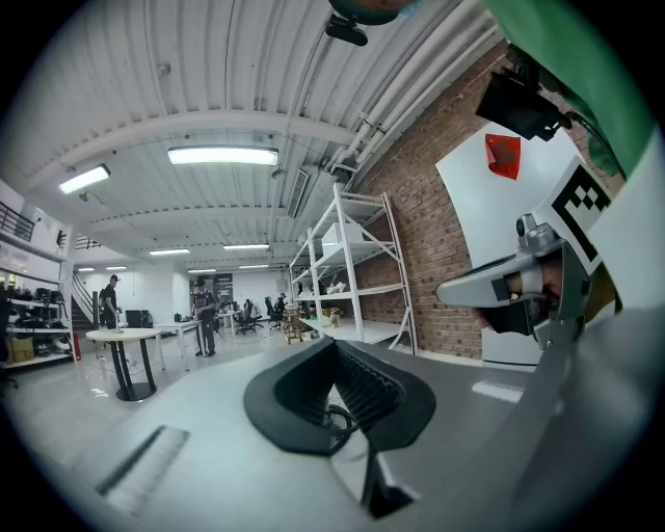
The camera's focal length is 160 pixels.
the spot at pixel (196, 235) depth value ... 3401mm.
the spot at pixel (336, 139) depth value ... 1543mm.
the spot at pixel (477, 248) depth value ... 456mm.
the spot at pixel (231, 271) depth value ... 5130mm.
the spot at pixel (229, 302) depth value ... 4919mm.
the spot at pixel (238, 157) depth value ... 1318mm.
